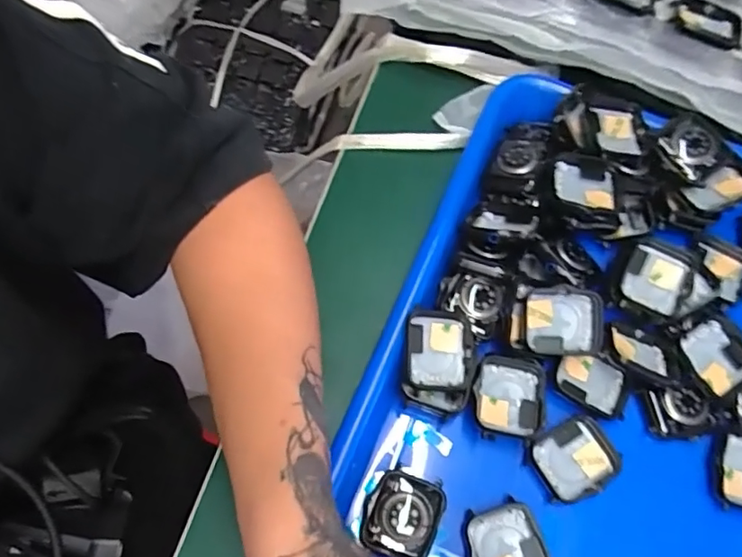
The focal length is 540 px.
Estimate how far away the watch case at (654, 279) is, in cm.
32.2
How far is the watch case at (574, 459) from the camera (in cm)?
29.6
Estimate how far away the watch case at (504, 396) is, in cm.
29.9
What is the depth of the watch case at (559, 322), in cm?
30.5
